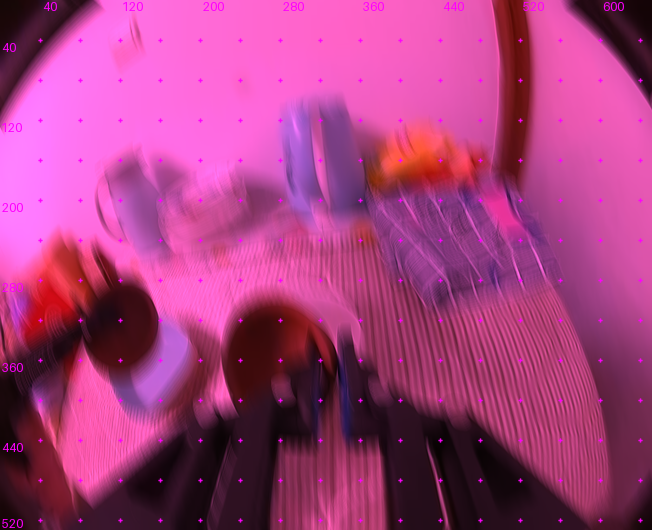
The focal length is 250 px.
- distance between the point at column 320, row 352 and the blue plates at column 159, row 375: 30 cm
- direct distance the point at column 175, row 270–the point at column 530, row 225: 64 cm
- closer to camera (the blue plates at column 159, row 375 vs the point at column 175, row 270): The blue plates at column 159, row 375
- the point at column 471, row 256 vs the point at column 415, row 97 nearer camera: The point at column 471, row 256
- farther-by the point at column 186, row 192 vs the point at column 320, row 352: 37 cm
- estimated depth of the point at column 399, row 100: 40 cm
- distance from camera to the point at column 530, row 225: 29 cm
